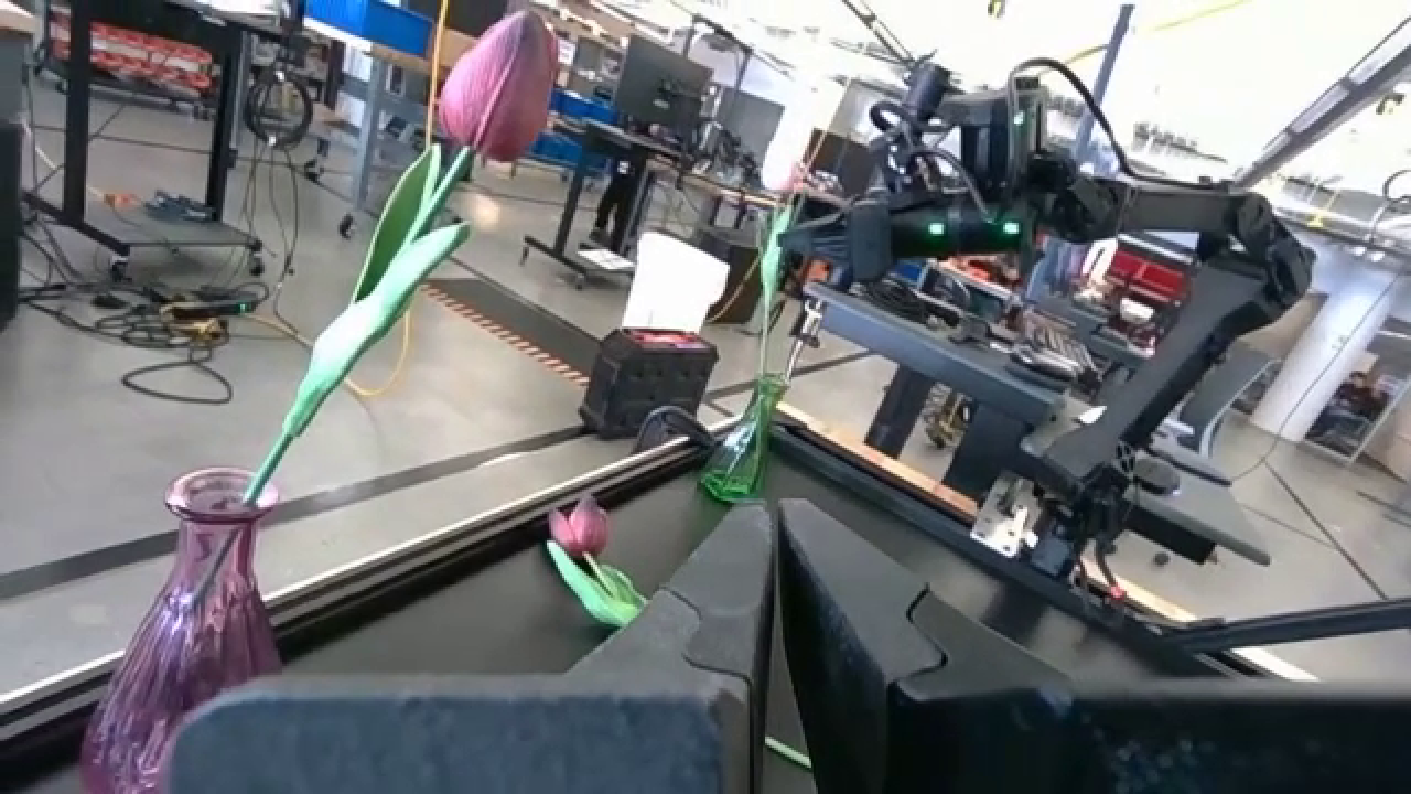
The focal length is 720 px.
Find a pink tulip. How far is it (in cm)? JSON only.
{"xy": [580, 528], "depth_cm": 52.9}
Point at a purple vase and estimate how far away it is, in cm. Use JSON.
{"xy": [203, 642], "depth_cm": 26.1}
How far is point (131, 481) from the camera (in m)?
1.64
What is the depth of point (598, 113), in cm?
424.9
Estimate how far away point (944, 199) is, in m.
0.59
